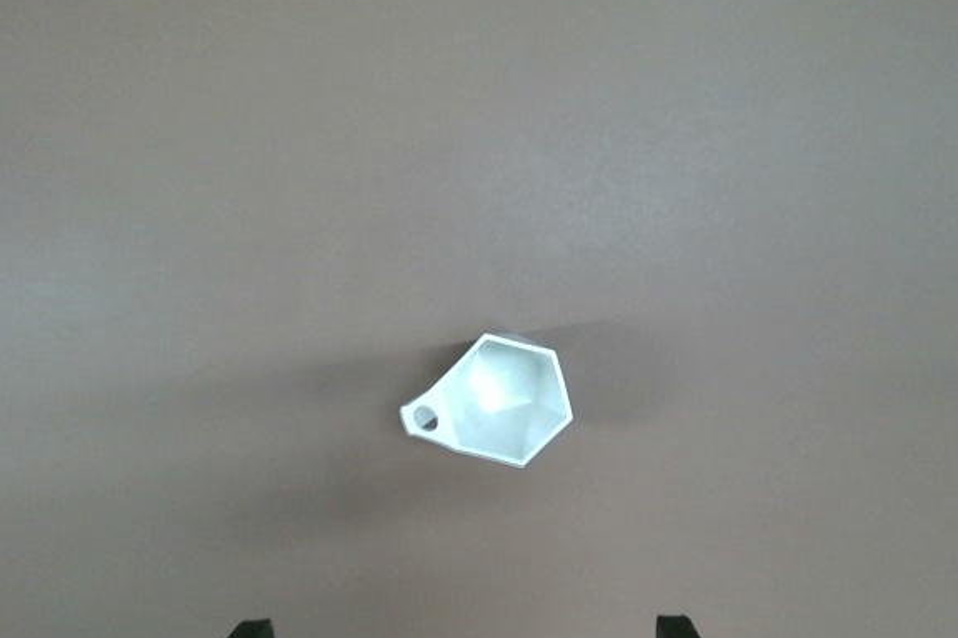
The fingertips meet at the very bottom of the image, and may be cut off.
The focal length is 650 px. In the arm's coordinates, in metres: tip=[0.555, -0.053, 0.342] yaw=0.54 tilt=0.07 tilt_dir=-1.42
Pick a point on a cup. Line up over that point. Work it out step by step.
Cup: pixel (502, 402)
Going straight down, the gripper lands at: (501, 397)
Offset right in the image ≈ 0.002 m
Offset up in the image ≈ -0.003 m
Image right, in the arm's axes = (cos(yaw), sin(yaw)) = (cos(0.54), sin(0.54)) = (0.858, 0.514)
Image up, in the arm's axes = (-sin(yaw), cos(yaw)) = (-0.514, 0.858)
Move = offset right * image right + offset up * image up = 0.002 * (0.858, 0.514) + (-0.003) * (-0.514, 0.858) = (0.003, -0.002) m
Target = tip + move = (0.555, -0.053) + (0.003, -0.002) = (0.558, -0.055) m
Length of the move = sqrt(0.003^2 + (-0.002)^2) = 0.004 m
Lined up already (within 0.02 m)? 0.004 < 0.02, so yes
